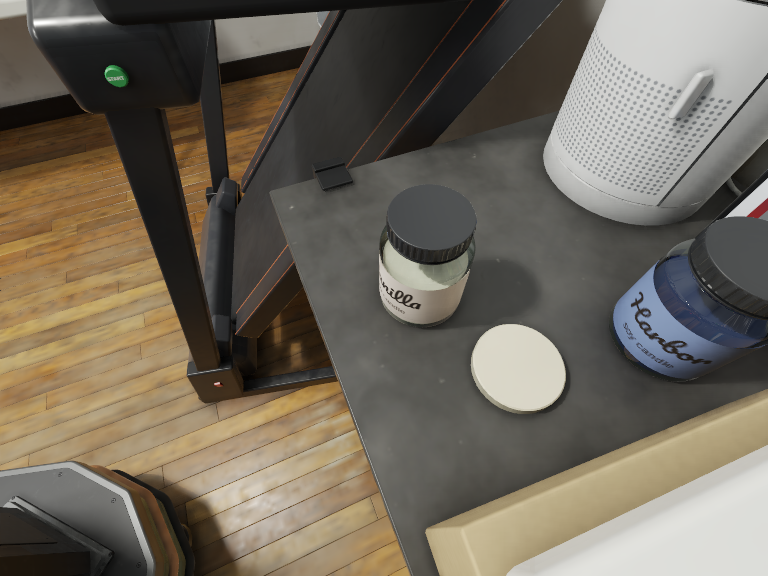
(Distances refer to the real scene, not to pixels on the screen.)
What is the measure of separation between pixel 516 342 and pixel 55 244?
171.9 cm

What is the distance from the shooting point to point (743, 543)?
0.108 meters

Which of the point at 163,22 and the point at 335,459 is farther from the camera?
the point at 335,459

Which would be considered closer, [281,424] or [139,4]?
[139,4]

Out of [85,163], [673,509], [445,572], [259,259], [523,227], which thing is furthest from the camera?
[85,163]

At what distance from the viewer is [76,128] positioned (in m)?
1.783

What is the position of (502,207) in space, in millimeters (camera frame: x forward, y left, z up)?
(452, -140, 95)

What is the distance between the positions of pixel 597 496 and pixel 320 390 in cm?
102.6

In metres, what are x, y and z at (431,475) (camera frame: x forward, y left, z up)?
(0.298, -0.037, -0.146)

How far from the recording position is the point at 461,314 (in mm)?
375

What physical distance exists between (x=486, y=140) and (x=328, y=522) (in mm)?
931

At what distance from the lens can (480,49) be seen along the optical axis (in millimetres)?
444

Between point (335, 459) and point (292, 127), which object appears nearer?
point (292, 127)

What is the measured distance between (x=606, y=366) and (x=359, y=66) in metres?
0.632

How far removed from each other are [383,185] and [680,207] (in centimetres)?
32.8

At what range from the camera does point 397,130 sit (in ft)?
1.731

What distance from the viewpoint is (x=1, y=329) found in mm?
1227

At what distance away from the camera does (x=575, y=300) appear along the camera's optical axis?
38.4 centimetres

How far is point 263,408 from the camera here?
1.095 metres

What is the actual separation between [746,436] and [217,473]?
1.109 meters

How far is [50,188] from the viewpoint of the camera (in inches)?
61.82

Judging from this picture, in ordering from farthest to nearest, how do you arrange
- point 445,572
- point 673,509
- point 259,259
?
point 259,259 > point 445,572 > point 673,509

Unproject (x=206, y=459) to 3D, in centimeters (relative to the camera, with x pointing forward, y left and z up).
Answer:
(102.3, 47.4, -45.8)
